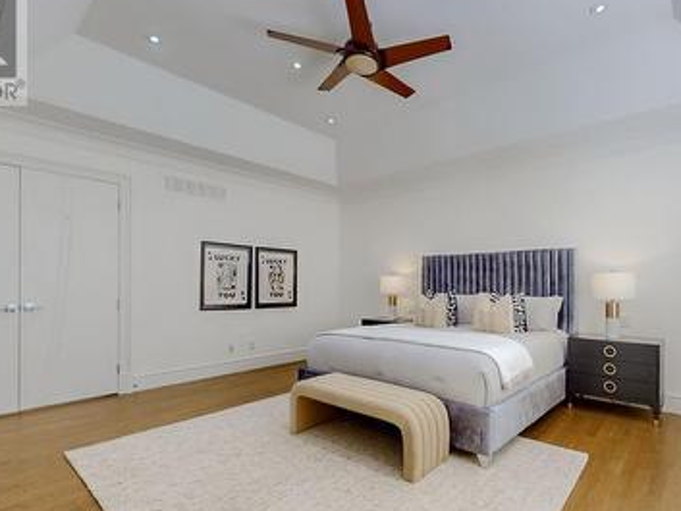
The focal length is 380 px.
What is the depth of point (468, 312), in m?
4.594
